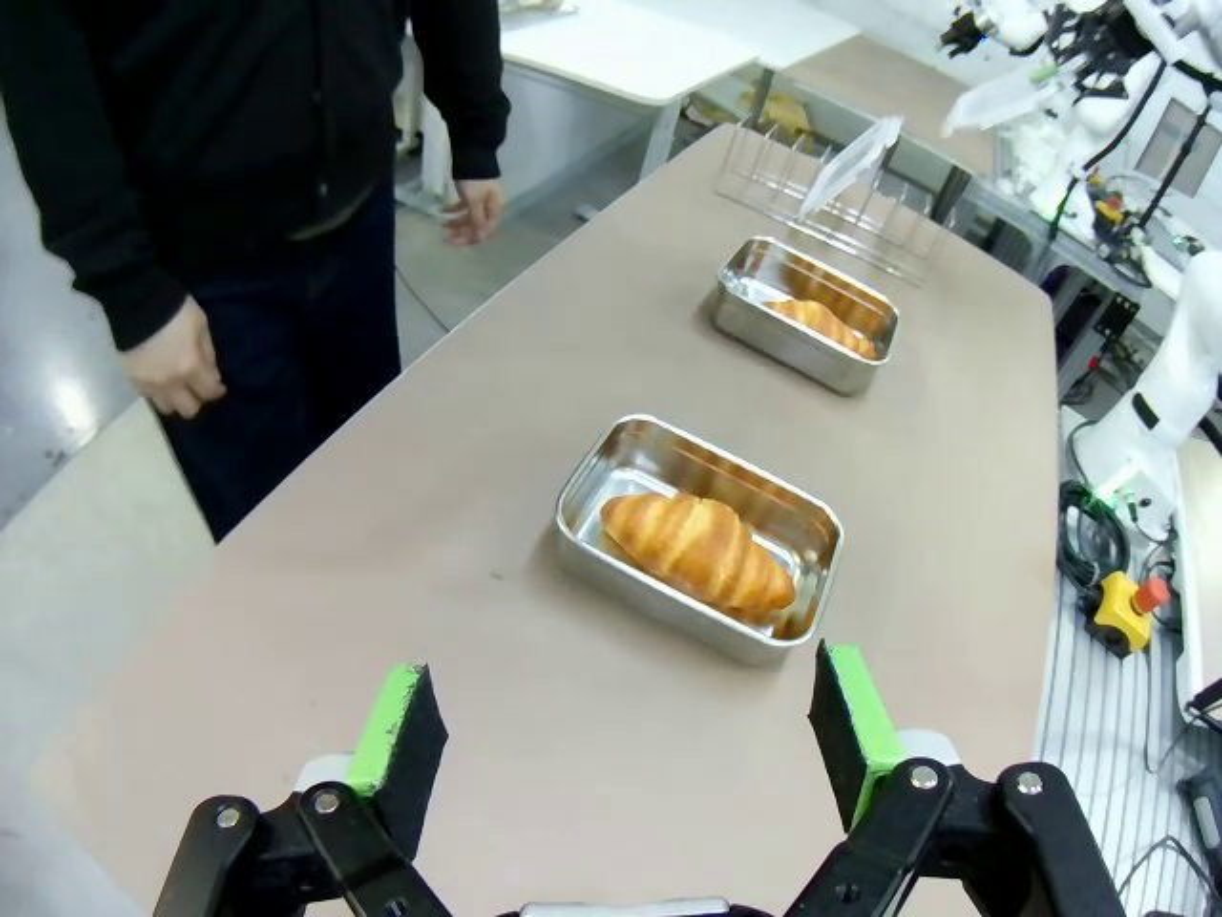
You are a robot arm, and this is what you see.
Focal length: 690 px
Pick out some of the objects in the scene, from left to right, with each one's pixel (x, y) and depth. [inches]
- white table: [596, 751], 15.6 in
- white table: [638, 54], 46.8 in
- rectangular metal tray: [640, 451], 19.9 in
- golden brown croissant: [697, 547], 17.9 in
- rectangular metal tray: [764, 270], 28.1 in
- golden brown croissant: [812, 314], 25.4 in
- white table: [863, 75], 70.7 in
- metal wire rack: [902, 232], 35.8 in

